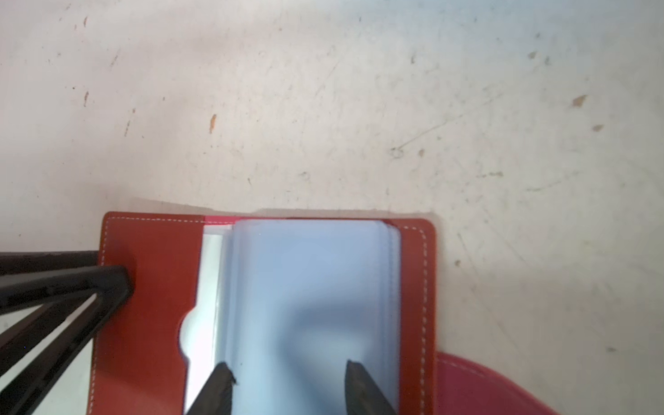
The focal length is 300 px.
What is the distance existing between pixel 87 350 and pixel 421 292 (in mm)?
185

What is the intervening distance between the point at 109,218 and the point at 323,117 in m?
0.12

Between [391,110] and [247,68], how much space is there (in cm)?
7.7

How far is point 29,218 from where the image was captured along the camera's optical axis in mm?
193

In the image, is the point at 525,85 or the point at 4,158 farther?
the point at 4,158

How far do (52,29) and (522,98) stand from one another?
330 millimetres

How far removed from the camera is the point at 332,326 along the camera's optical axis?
11.1cm

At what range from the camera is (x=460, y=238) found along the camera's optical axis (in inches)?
4.40

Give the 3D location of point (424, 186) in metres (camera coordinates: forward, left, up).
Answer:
(0.117, -0.033, 0.007)

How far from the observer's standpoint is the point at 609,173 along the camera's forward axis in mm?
103

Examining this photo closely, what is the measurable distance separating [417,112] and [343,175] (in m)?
0.04

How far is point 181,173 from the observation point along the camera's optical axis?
0.15 meters

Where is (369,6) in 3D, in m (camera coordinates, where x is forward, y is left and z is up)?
(0.134, -0.015, 0.081)

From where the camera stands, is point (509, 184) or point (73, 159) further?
point (73, 159)

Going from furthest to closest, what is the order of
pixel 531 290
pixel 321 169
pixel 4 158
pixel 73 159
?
pixel 4 158
pixel 73 159
pixel 321 169
pixel 531 290

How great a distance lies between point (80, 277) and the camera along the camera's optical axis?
11.3cm

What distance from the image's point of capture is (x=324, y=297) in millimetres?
113

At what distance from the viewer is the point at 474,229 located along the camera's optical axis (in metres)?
0.11

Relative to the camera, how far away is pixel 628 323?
3.84 inches

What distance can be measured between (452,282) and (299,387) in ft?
0.21

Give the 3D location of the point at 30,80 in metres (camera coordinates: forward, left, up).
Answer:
(0.219, 0.254, 0.101)

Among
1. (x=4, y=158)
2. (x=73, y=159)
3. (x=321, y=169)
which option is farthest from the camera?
(x=4, y=158)

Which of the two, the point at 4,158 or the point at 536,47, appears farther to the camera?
the point at 4,158
